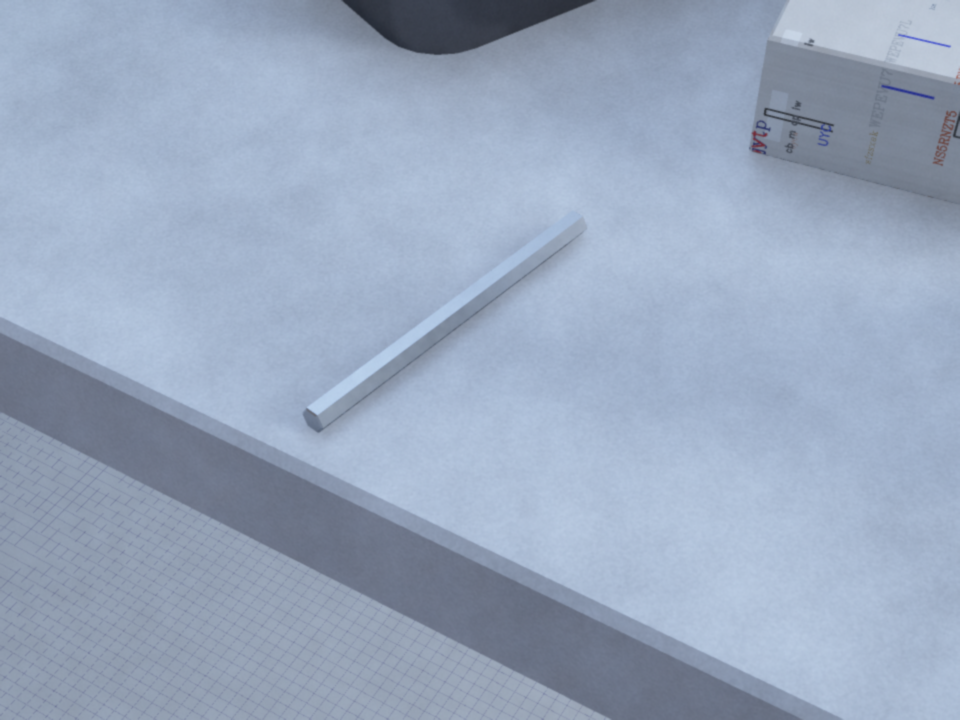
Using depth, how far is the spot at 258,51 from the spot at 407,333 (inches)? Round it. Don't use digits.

Four inches

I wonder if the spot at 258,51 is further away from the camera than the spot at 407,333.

Yes

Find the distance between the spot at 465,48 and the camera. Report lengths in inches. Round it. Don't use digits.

Fifteen inches

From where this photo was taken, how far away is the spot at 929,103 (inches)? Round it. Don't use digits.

Thirteen inches

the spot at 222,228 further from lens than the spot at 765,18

No

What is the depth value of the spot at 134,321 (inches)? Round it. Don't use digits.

Twelve inches

